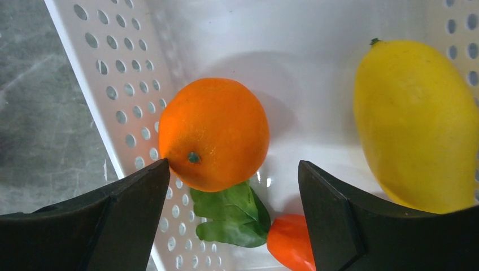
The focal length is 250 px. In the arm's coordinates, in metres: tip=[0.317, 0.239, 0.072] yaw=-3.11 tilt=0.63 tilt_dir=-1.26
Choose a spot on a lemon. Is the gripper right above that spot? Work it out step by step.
Lemon: pixel (416, 112)
Going straight down, the gripper lands at: (234, 165)
Error right in the picture ≈ 0.097 m
Error up in the picture ≈ 0.034 m
Picture right, in the arm's axes = (cos(yaw), sin(yaw)) = (cos(-3.11), sin(-3.11)) = (-1.000, -0.032)
Picture up, in the arm's axes = (-sin(yaw), cos(yaw)) = (0.032, -1.000)
Move = error right × picture right + error up × picture up = 0.097 × (-1.000, -0.032) + 0.034 × (0.032, -1.000) = (-0.096, -0.037) m
Goal = tip + move = (0.317, 0.239) + (-0.096, -0.037) = (0.221, 0.202) m
Distance to move = √((-0.096)² + (-0.037)²) = 0.103 m
Lined up (within 0.02 m)? 0.103 ≥ 0.02, so no
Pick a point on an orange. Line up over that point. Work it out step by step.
Orange: pixel (213, 131)
Going straight down, the gripper lands at: (234, 165)
Error right in the picture ≈ -0.008 m
Error up in the picture ≈ 0.023 m
Picture right, in the arm's axes = (cos(yaw), sin(yaw)) = (cos(-3.11), sin(-3.11)) = (-1.000, -0.032)
Picture up, in the arm's axes = (-sin(yaw), cos(yaw)) = (0.032, -1.000)
Move = error right × picture right + error up × picture up = -0.008 × (-1.000, -0.032) + 0.023 × (0.032, -1.000) = (0.009, -0.023) m
Goal = tip + move = (0.317, 0.239) + (0.009, -0.023) = (0.326, 0.216) m
Distance to move = √(0.009² + (-0.023)²) = 0.025 m
Lined up already (within 0.02 m)? 0.025 ≥ 0.02, so no
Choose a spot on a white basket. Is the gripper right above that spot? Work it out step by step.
White basket: pixel (284, 45)
Going straight down, the gripper lands at: (234, 165)
Error right in the picture ≈ 0.025 m
Error up in the picture ≈ 0.073 m
Picture right, in the arm's axes = (cos(yaw), sin(yaw)) = (cos(-3.11), sin(-3.11)) = (-1.000, -0.032)
Picture up, in the arm's axes = (-sin(yaw), cos(yaw)) = (0.032, -1.000)
Move = error right × picture right + error up × picture up = 0.025 × (-1.000, -0.032) + 0.073 × (0.032, -1.000) = (-0.023, -0.074) m
Goal = tip + move = (0.317, 0.239) + (-0.023, -0.074) = (0.294, 0.165) m
Distance to move = √((-0.023)² + (-0.074)²) = 0.077 m
Lined up (within 0.02 m)? 0.077 ≥ 0.02, so no
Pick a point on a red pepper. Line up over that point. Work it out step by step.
Red pepper: pixel (288, 244)
Going straight down, the gripper lands at: (234, 165)
Error right in the picture ≈ 0.035 m
Error up in the picture ≈ -0.069 m
Picture right, in the arm's axes = (cos(yaw), sin(yaw)) = (cos(-3.11), sin(-3.11)) = (-1.000, -0.032)
Picture up, in the arm's axes = (-sin(yaw), cos(yaw)) = (0.032, -1.000)
Move = error right × picture right + error up × picture up = 0.035 × (-1.000, -0.032) + (-0.069) × (0.032, -1.000) = (-0.037, 0.068) m
Goal = tip + move = (0.317, 0.239) + (-0.037, 0.068) = (0.280, 0.307) m
Distance to move = √((-0.037)² + 0.068²) = 0.077 m
Lined up already (within 0.02 m)? 0.077 ≥ 0.02, so no
